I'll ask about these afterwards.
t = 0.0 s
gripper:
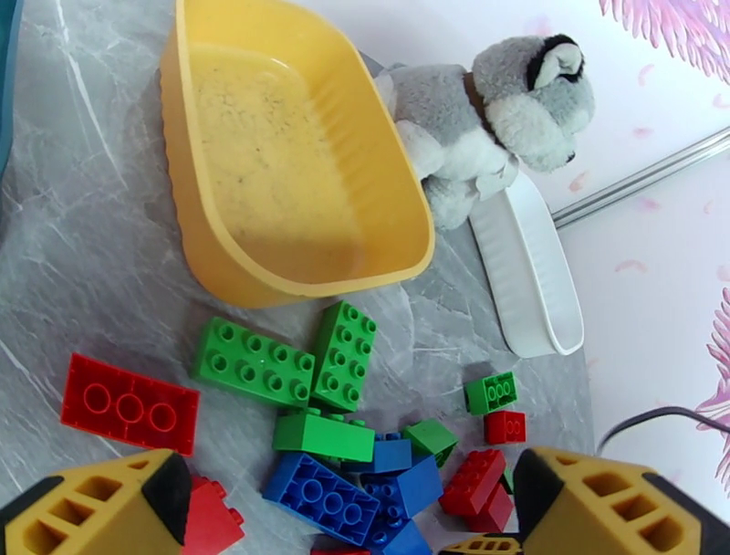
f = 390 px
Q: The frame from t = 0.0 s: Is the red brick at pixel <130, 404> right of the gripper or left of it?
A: I'm going with left.
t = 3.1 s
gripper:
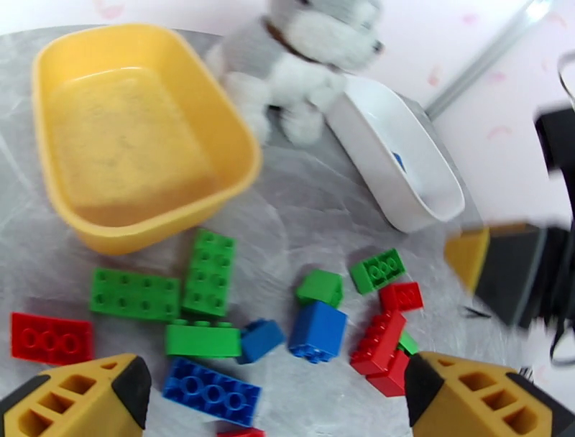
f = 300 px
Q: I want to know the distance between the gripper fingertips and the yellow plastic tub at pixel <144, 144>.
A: It's 24.4 cm.
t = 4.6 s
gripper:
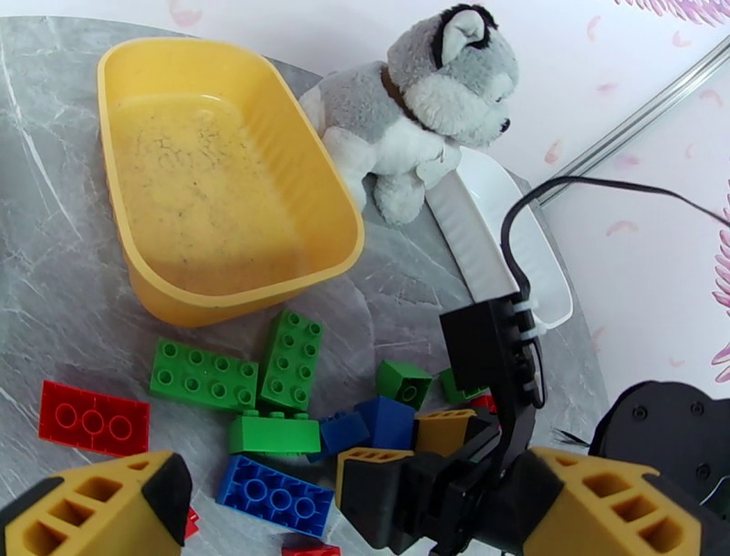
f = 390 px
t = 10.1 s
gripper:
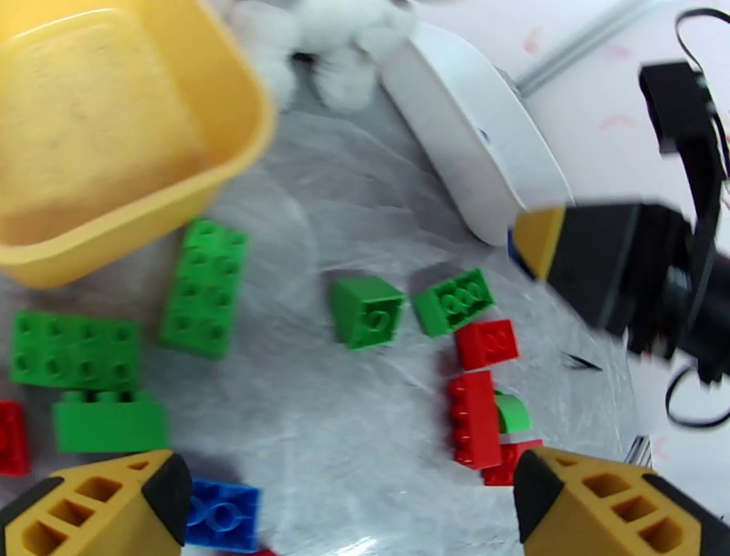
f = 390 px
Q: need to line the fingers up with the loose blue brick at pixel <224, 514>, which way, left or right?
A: The loose blue brick at pixel <224, 514>? left.
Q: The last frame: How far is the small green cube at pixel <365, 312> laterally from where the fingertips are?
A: About 0.4 cm to the right, I think.
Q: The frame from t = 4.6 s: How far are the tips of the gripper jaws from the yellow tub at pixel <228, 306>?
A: The gap is 11.8 cm.
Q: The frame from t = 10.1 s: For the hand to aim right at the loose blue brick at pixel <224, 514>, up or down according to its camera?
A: Direction: down.
